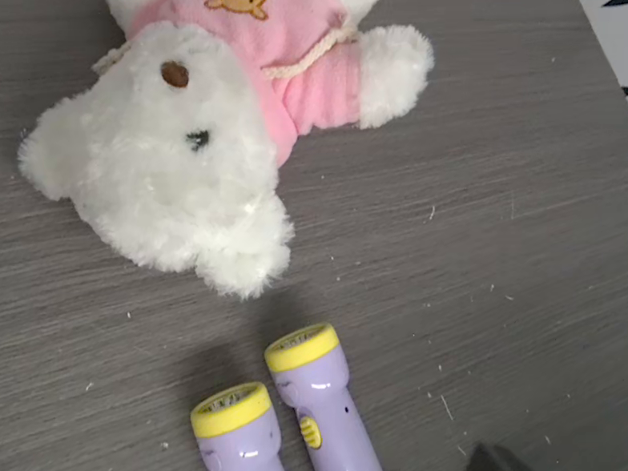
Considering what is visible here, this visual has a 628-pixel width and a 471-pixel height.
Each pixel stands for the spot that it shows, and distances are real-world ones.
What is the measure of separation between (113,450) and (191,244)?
0.392 feet

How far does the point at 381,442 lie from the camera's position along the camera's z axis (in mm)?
387

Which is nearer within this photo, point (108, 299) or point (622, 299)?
point (108, 299)

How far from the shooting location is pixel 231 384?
1.108 feet

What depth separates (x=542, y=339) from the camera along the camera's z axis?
0.496 m

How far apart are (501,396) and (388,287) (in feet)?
0.376

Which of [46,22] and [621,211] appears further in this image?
[621,211]

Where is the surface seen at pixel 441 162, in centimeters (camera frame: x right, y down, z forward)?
(10.4, -6.2, 49.3)

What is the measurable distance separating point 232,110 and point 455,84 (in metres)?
0.328

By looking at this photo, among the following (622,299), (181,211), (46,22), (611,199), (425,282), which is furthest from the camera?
(611,199)

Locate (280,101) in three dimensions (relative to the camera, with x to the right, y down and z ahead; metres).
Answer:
(-0.021, -0.074, 0.309)

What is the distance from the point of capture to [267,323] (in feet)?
1.188

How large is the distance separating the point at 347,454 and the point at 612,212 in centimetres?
40.3

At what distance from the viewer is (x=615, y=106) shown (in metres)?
0.662

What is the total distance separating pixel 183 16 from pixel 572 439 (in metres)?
0.417

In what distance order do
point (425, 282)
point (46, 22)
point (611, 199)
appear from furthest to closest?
point (611, 199)
point (425, 282)
point (46, 22)

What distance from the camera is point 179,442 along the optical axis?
1.023 feet

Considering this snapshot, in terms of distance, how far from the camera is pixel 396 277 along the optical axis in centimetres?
43.1

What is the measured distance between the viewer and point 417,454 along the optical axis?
15.72 inches

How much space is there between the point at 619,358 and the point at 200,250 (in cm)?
41.9

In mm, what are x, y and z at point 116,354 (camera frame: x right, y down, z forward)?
(-115, 64, 303)

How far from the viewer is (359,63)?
306 mm
